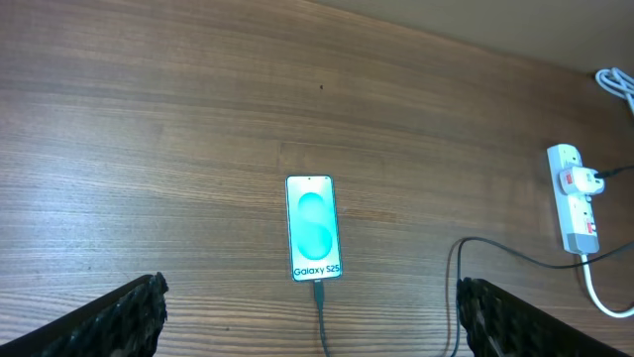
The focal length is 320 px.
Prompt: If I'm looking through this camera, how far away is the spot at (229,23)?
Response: 51.3 cm, roughly.

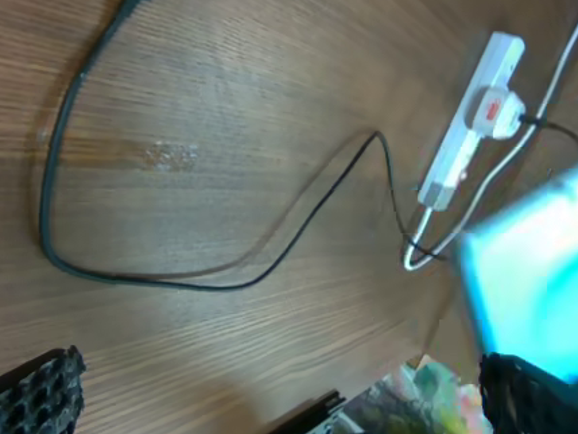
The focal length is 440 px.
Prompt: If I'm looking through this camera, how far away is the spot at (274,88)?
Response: 27.4 cm, roughly.

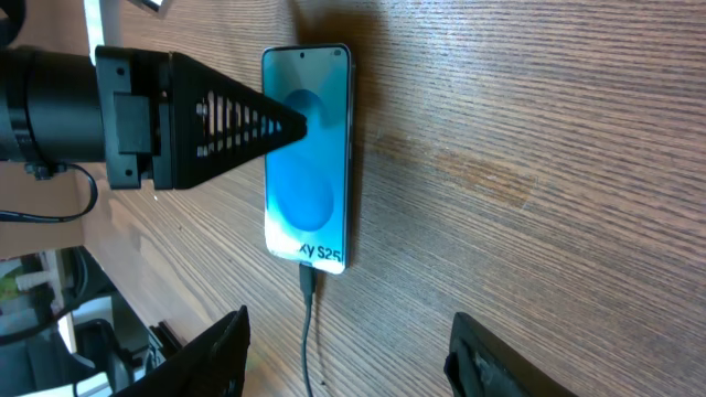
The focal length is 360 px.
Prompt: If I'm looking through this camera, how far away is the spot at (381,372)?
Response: 24.4 cm, roughly.

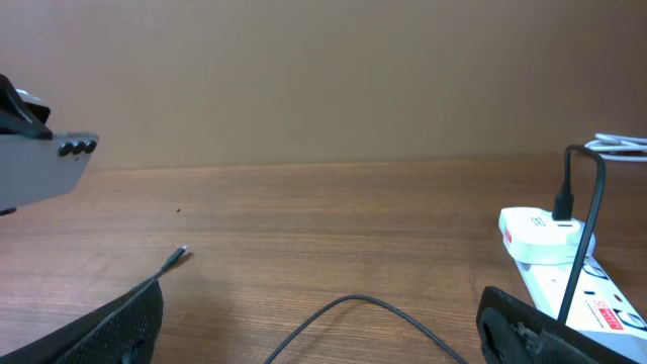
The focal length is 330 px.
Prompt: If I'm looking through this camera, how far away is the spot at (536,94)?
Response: 52.3 cm, roughly.

